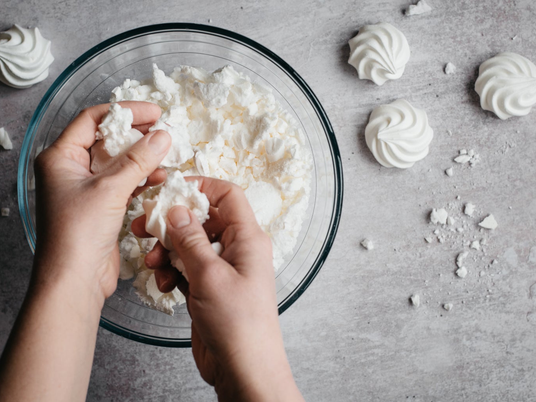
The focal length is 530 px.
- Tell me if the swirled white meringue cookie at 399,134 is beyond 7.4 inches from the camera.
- yes
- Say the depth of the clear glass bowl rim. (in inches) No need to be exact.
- roughly 16 inches
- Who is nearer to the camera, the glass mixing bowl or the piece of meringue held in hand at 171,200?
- the piece of meringue held in hand
